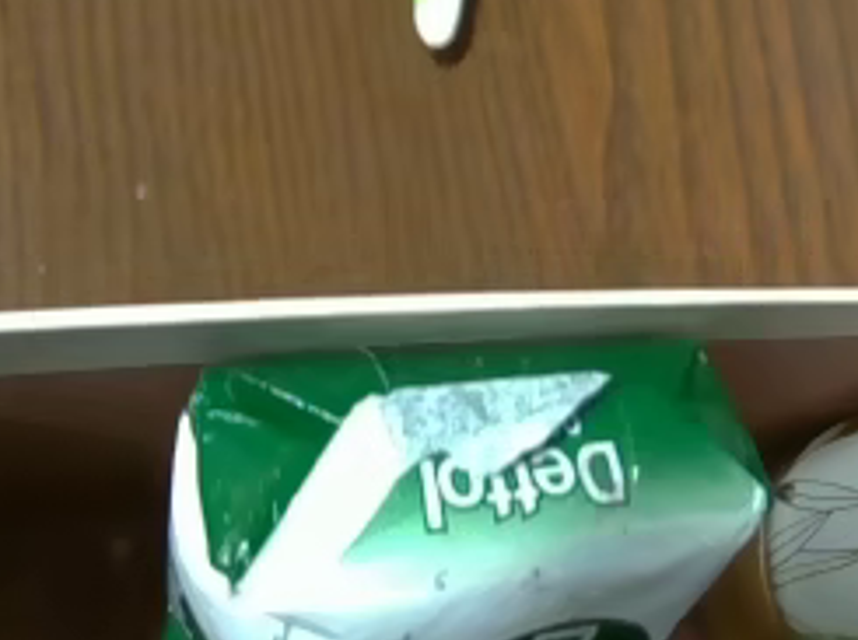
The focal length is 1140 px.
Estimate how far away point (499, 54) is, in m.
0.224
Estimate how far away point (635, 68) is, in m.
0.236
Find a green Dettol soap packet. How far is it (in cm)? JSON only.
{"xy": [464, 515], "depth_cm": 10.0}
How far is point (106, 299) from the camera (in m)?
0.183
